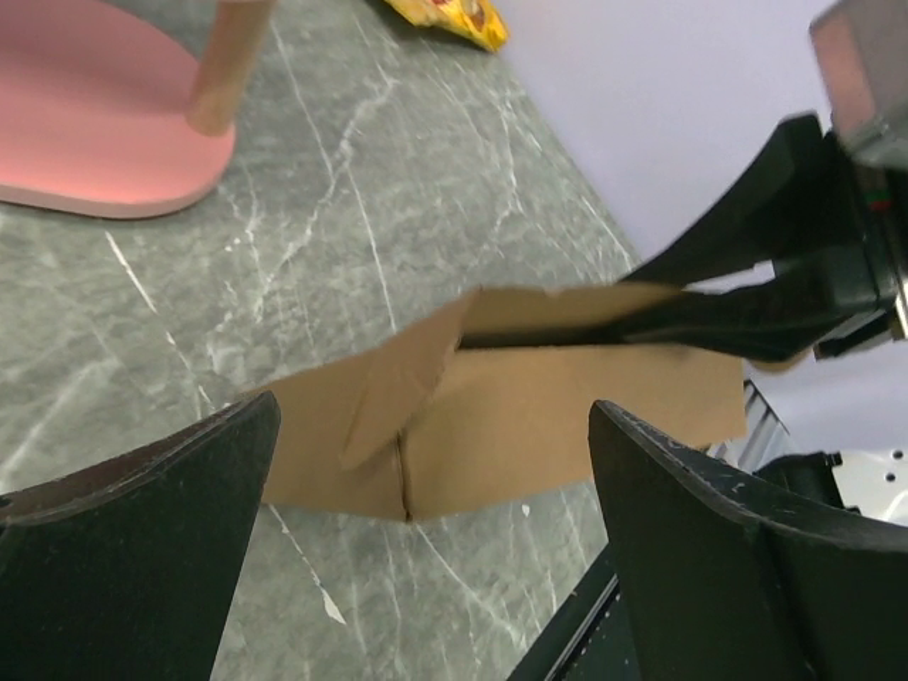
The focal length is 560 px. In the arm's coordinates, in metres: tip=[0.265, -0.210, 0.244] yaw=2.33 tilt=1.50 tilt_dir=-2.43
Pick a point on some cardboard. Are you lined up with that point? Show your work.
Cardboard: at (414, 429)
Going straight down, the gripper lands at: (217, 568)
Error right in the image ≈ 0.019 m
Error up in the image ≈ 0.017 m
Image right, in the arm's axes = (cos(yaw), sin(yaw)) = (cos(2.33), sin(2.33)) = (-0.688, 0.725)
Image up, in the arm's axes = (-sin(yaw), cos(yaw)) = (-0.725, -0.688)
Move = error right × image right + error up × image up = 0.019 × (-0.688, 0.725) + 0.017 × (-0.725, -0.688) = (-0.025, 0.002) m
Goal = tip + move = (0.265, -0.210) + (-0.025, 0.002) = (0.240, -0.208) m
Distance to move = √((-0.025)² + 0.002²) = 0.025 m
Lined up (within 0.02 m)? 0.025 ≥ 0.02, so no
